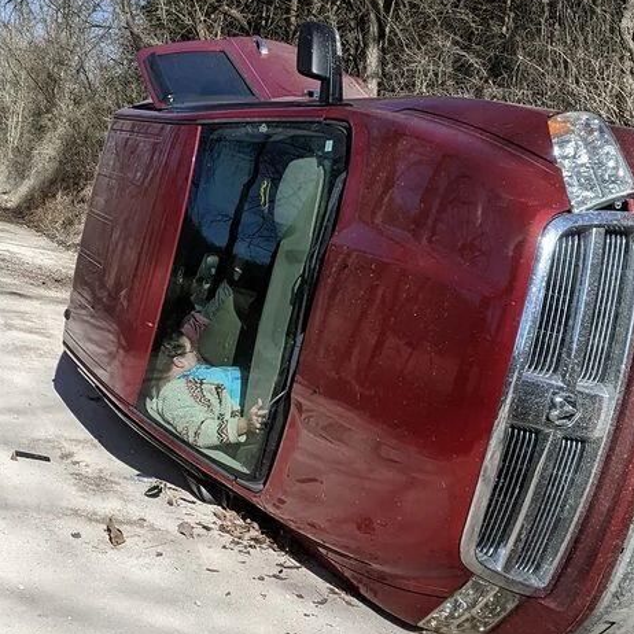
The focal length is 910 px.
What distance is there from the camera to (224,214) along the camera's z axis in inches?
175

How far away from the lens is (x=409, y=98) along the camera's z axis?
13.3ft

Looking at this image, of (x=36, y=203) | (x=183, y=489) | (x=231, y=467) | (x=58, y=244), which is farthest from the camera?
(x=36, y=203)

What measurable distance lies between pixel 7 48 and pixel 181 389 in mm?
32352

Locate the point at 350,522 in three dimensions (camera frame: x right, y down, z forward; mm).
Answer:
(128, 787, 3491)

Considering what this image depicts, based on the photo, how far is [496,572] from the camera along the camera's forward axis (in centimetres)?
318

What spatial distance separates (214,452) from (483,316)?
161 cm

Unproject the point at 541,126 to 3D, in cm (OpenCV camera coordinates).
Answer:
(81, -69, 332)

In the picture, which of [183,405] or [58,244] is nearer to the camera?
[183,405]

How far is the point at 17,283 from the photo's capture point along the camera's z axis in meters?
10.5

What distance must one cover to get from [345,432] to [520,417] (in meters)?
0.68

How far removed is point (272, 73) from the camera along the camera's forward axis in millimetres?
5831

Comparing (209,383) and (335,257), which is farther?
(209,383)

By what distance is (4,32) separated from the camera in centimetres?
3376

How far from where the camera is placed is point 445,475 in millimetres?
3157

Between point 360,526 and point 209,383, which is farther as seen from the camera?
point 209,383

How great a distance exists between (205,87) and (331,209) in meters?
2.53

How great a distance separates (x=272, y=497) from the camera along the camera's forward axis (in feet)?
12.4

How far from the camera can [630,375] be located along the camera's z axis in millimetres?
3061

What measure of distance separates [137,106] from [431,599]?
431cm

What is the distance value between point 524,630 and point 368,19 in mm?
10289

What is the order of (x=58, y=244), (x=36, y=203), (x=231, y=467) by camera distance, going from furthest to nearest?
(x=36, y=203) → (x=58, y=244) → (x=231, y=467)

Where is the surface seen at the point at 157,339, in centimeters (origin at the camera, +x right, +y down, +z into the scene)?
(-82, 12, 461)
